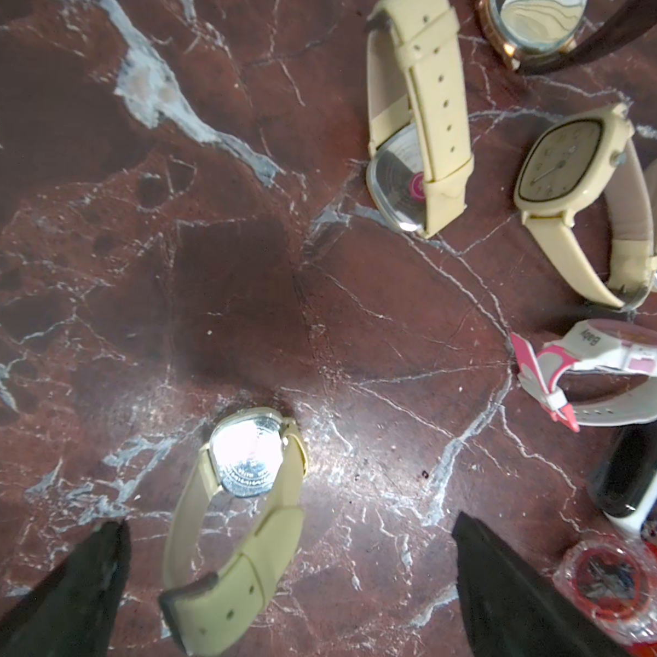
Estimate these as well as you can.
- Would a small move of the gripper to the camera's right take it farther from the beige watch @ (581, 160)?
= no
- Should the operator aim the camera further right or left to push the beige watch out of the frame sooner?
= left
